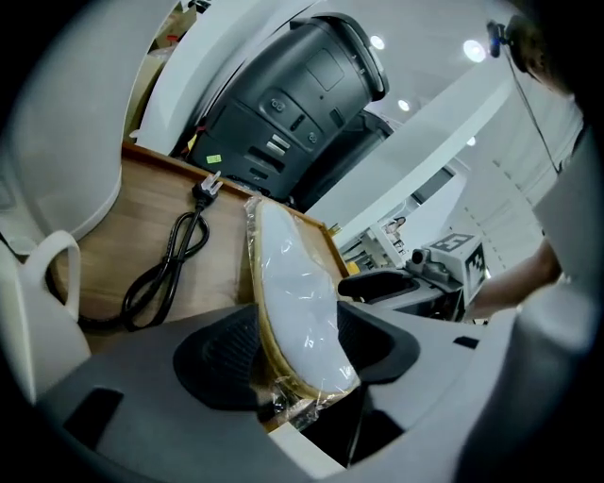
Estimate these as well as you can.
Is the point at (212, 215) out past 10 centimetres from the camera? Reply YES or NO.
YES
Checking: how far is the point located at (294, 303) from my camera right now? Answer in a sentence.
Looking through the camera, the point located at (294, 303) is about 12.2 centimetres away.
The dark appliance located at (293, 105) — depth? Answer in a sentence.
In camera coordinates, the dark appliance located at (293, 105) has a depth of 45.2 centimetres.
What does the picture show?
A gripper is holding a plastic-wrapped, sole-shaped white item over a wooden surface with a black power cable on it.
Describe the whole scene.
A gripper with black finger pads holds a white, sole-shaped item with a tan edge, wrapped in clear plastic, above a wooden surface. A black power cable with a plug lies to the left, near a white handled object, and a large dark machine stands behind. On the right, part of a person is visible beside another device with a black-and-white marker, under bright ceiling lights.
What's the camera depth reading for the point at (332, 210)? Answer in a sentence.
The estimated depth of the point at (332, 210) from the camera is 74.0 centimetres.
